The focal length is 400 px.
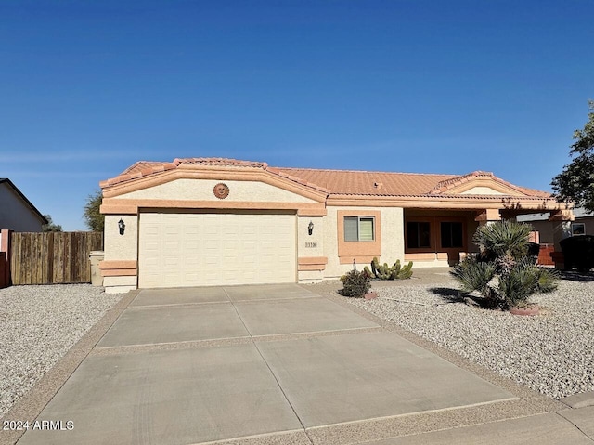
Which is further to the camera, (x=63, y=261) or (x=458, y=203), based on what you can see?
(x=458, y=203)

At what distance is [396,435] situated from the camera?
148 inches

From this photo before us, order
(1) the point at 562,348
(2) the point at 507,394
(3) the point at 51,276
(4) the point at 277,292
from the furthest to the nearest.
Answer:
(3) the point at 51,276
(4) the point at 277,292
(1) the point at 562,348
(2) the point at 507,394

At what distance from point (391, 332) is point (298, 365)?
8.40ft

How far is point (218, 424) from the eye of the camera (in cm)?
399

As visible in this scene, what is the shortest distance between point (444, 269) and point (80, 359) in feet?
56.3

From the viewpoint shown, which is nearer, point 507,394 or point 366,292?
point 507,394

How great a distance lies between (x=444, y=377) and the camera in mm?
5199

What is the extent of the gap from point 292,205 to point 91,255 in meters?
7.60

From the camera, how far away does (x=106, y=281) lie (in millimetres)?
12727

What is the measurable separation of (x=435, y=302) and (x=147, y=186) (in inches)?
379

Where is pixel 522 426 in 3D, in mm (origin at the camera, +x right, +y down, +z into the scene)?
(2210, 2005, 3900)

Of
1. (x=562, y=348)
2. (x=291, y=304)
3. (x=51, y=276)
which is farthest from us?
(x=51, y=276)

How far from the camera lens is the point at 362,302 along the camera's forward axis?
10.7 m

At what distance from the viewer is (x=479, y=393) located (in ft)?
15.4

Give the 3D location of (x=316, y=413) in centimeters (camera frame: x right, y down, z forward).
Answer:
(21, 202, 420)

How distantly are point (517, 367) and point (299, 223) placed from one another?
9.69 metres

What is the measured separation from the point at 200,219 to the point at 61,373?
8.61 m

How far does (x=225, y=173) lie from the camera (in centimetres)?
1381

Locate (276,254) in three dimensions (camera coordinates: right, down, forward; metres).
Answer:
(-0.76, 1.15, 14.48)

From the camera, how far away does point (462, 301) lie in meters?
10.6

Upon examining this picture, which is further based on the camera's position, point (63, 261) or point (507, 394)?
point (63, 261)

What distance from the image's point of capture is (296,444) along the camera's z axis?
3617 mm
